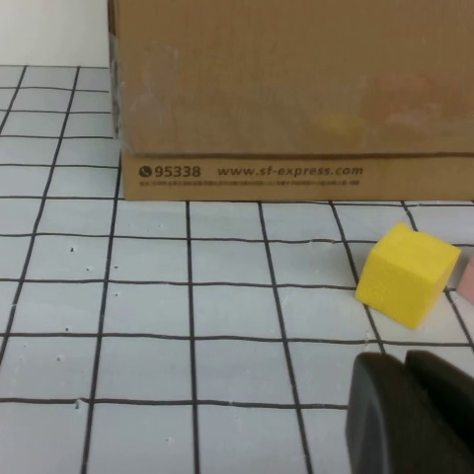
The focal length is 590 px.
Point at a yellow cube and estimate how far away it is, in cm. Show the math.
Pixel: (407, 274)
Edge pixels: (385, 313), (425, 234)
Span in the image = sqrt((425 - 385)^2 + (313 - 234)^2) = 89 px
Physical span ≈ 4.9 cm
Distance from the camera = focal length * physical span / span in the image = 590 * 4.9 / 89 = 32.5 cm
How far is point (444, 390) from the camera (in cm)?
9.4
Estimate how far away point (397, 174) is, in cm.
40.2
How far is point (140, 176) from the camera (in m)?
0.40
